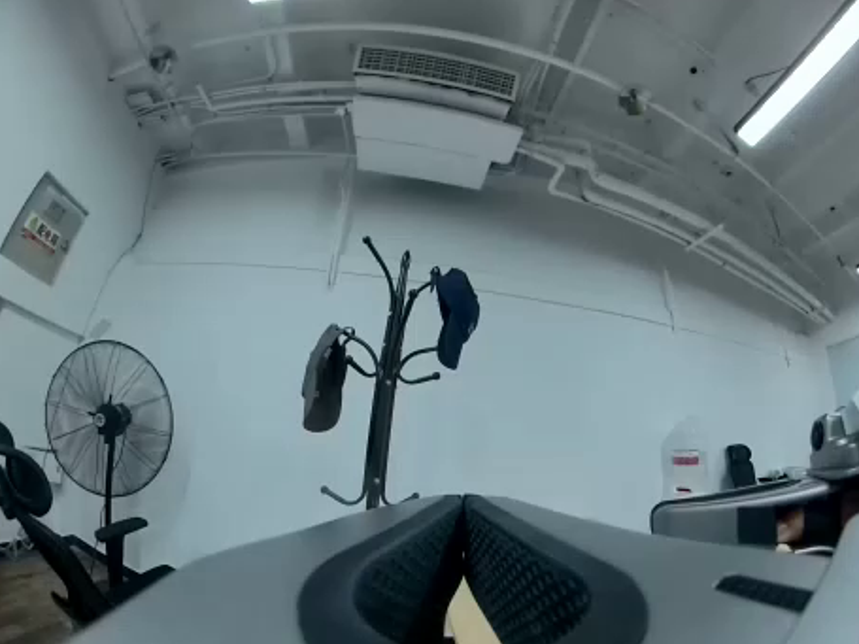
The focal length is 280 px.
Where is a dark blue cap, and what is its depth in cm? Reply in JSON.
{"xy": [454, 314], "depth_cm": 73.9}
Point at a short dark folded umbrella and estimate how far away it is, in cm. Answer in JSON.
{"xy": [325, 380], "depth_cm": 81.7}
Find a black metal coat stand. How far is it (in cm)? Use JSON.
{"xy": [384, 427], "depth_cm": 71.7}
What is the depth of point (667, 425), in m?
1.856
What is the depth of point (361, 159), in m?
1.667
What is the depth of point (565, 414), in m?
1.726
